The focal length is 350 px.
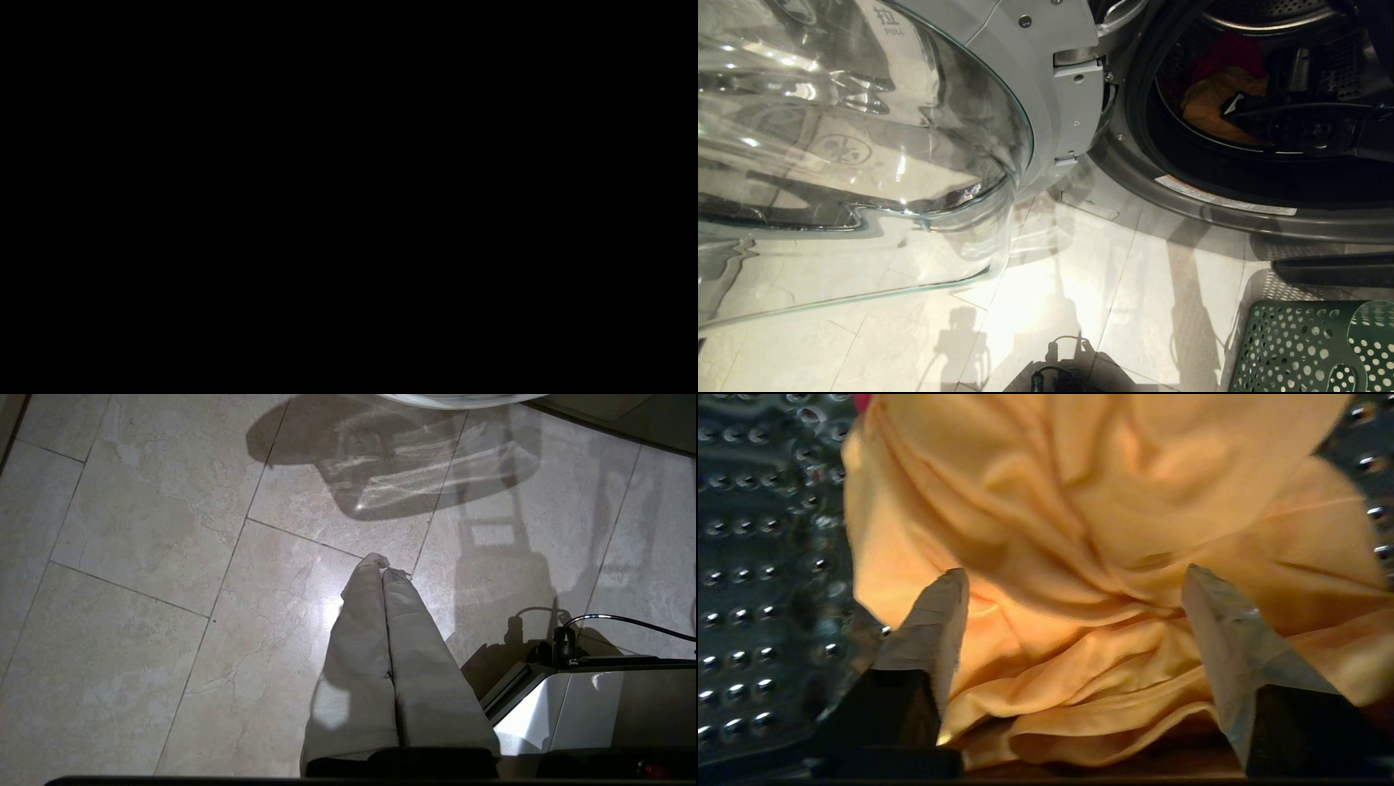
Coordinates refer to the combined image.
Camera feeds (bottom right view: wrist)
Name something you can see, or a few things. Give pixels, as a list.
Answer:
- drum (758, 573)
- yellow-orange garment (1078, 513)

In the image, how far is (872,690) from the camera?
75 millimetres
